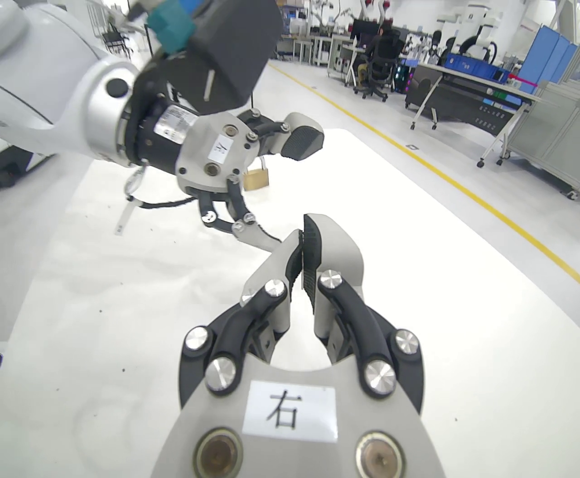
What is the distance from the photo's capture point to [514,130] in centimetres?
216.8

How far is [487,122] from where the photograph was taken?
209.7 cm

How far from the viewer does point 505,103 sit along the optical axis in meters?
1.93

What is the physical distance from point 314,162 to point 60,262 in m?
0.44

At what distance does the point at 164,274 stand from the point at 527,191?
2.76m

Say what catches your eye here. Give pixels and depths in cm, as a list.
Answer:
- lock [257, 180]: 37.1 cm

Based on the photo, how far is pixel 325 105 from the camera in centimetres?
333.3

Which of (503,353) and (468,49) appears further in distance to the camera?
(468,49)

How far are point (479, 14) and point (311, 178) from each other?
13.662 feet

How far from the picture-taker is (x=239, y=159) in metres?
0.18

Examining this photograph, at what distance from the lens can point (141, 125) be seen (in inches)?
5.96

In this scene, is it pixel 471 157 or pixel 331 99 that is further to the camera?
pixel 331 99

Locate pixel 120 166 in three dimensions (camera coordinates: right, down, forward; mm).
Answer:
(-354, -120, 428)

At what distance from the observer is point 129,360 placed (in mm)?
181

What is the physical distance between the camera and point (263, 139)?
20.2 centimetres

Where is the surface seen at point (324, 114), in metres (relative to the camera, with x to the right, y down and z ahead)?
(0.464, -1.531, 2.980)

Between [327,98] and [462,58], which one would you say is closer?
[462,58]

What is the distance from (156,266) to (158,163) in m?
0.15
